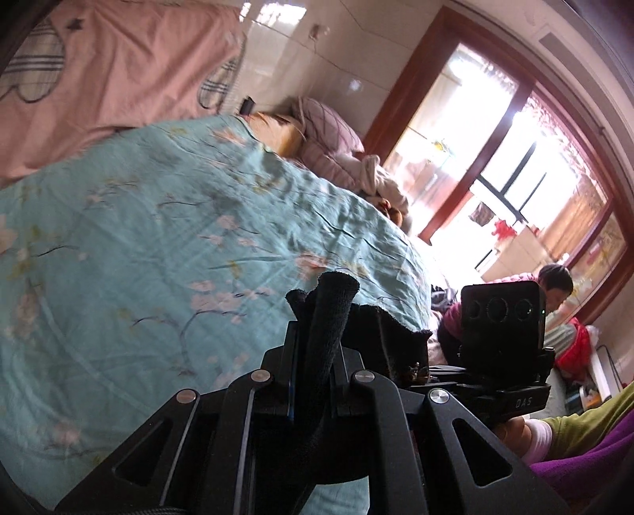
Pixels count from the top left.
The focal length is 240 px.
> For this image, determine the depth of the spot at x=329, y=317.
95 mm
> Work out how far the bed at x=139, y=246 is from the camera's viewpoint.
253 mm
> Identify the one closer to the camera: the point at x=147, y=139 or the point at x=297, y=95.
the point at x=147, y=139
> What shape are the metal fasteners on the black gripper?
The metal fasteners are round.
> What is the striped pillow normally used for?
Resting your head on
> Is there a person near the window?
Yes, there is
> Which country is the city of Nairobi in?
Kenya
